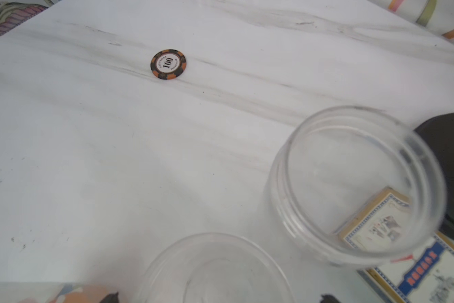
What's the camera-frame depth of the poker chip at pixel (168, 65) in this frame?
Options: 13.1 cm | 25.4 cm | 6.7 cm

25.4 cm

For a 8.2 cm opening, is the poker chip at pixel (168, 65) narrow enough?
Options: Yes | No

Yes

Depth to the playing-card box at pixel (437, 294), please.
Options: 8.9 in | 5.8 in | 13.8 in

5.8 in

